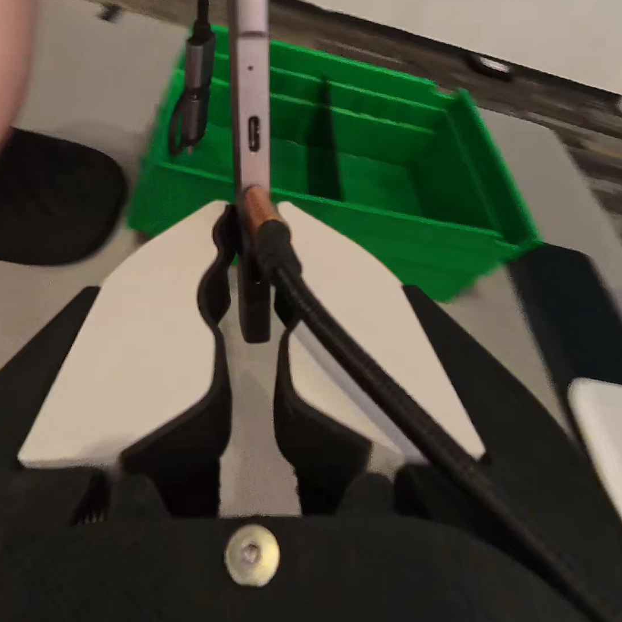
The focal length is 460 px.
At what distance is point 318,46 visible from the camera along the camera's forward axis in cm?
227.2

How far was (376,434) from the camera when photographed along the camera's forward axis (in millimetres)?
72

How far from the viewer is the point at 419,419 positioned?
0.239 ft

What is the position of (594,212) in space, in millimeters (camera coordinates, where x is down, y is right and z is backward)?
(-131, 349, -608)

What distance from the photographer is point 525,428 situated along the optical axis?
0.248ft

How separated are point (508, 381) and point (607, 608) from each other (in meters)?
0.030

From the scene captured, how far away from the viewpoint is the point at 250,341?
13.4 cm

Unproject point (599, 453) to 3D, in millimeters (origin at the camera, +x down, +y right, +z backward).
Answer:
(99, 209, -394)

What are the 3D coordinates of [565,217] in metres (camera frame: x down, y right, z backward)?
(-0.119, 0.298, -0.578)

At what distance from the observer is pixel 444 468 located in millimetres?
70

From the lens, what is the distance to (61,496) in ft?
0.199

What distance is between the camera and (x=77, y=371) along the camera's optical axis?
0.075 meters

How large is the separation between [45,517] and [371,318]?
60mm

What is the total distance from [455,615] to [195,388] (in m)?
0.043

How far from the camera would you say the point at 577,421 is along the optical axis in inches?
16.25
